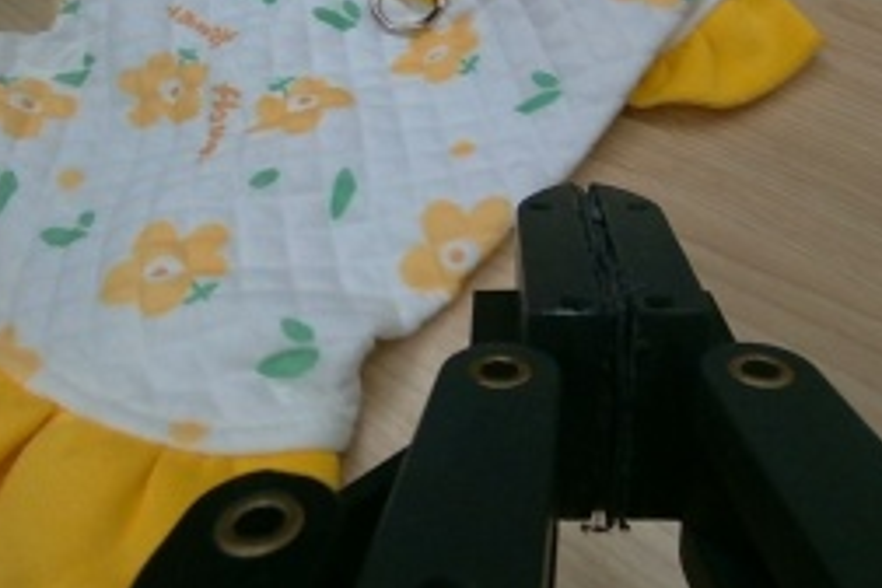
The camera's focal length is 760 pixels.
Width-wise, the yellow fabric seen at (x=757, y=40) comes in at 26mm.
